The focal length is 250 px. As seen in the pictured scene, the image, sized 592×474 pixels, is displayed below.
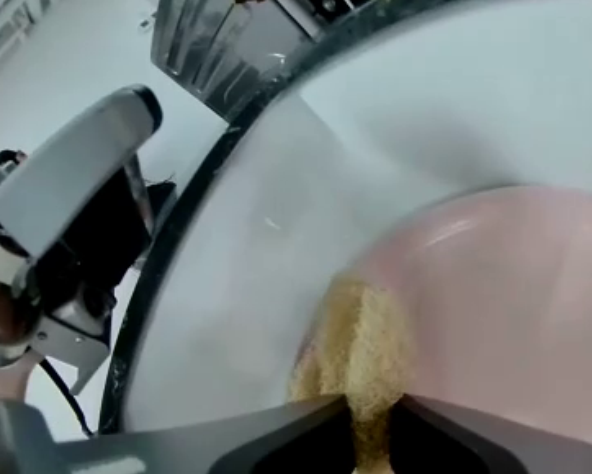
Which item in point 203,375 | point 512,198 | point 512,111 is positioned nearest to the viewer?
point 512,111

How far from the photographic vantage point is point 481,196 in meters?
0.132

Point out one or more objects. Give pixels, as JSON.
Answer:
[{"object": "sponge", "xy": [357, 342]}]

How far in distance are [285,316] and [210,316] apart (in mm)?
57

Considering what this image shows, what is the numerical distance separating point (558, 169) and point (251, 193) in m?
0.215

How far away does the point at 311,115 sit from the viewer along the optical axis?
8.29 inches

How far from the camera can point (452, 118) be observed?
128mm

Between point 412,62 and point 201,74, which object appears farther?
point 201,74

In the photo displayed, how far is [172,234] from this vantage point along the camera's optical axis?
0.602 feet

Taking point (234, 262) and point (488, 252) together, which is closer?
point (488, 252)

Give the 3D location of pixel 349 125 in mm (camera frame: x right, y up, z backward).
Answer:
(39, 93, -195)

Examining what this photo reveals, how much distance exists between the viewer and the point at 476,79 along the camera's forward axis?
99mm

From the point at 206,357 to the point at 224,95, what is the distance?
28.06 inches

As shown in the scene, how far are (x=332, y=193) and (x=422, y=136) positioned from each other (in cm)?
8.4

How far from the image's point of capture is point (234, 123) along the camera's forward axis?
198mm

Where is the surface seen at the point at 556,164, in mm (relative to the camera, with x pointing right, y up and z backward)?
(144, 51, -90)

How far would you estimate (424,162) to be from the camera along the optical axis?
0.551 feet

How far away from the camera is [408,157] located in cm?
17.6
